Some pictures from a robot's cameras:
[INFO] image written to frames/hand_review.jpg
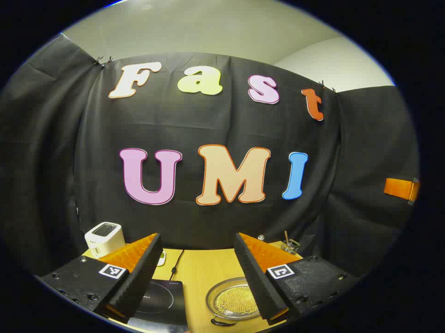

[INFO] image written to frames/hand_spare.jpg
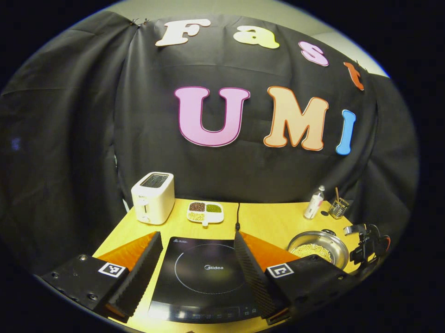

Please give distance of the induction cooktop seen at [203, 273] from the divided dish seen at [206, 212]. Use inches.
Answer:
13
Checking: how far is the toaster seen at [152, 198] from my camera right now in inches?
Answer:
18
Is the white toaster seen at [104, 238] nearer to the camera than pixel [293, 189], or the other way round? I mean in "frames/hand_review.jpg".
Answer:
white toaster seen at [104, 238]
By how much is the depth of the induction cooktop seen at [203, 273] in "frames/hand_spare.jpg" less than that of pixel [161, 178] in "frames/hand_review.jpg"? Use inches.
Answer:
14
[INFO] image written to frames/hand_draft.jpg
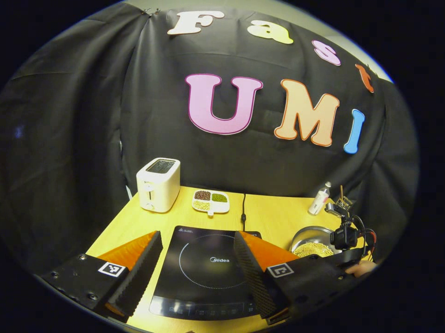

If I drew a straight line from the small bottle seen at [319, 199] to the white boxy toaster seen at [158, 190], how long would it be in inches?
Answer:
27
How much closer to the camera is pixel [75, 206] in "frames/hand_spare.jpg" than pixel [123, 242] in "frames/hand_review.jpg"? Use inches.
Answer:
6
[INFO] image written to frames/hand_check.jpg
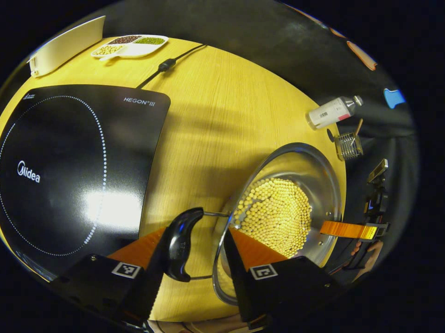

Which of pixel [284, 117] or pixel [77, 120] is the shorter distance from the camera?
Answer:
pixel [77, 120]
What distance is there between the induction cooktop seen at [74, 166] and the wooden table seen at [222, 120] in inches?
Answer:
8
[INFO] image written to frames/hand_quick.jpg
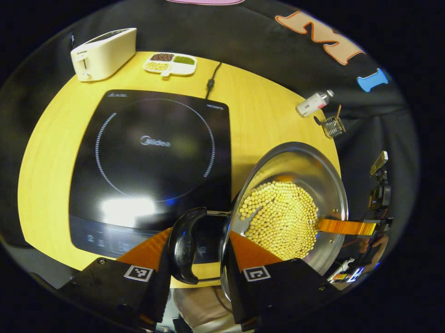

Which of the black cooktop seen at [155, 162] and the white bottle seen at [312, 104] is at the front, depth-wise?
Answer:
black cooktop
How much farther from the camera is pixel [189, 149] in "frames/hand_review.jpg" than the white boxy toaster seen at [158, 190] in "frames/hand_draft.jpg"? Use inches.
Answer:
8
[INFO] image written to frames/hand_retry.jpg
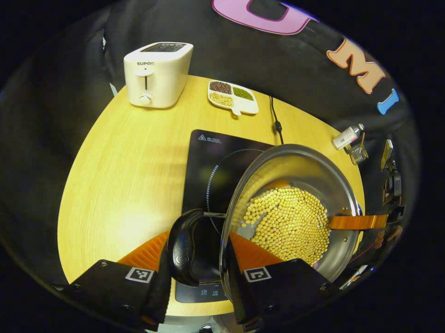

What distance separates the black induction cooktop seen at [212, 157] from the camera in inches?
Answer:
10
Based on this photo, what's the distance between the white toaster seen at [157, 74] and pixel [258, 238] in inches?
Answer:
14
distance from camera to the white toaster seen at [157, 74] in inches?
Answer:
9
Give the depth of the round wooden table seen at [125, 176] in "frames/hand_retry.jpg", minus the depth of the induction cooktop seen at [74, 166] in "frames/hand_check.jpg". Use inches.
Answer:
5
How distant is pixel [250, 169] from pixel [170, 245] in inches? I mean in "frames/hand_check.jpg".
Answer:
6
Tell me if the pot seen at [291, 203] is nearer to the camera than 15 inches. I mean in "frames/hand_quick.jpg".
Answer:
Yes.
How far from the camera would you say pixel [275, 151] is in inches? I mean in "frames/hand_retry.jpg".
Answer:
6
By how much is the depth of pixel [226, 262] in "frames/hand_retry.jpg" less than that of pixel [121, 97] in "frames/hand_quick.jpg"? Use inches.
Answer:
5
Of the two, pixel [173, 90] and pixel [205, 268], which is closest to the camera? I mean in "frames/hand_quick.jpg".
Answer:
pixel [205, 268]
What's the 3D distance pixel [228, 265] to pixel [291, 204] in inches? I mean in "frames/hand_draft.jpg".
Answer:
20
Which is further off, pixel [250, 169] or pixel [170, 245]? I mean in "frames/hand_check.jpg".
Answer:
pixel [250, 169]
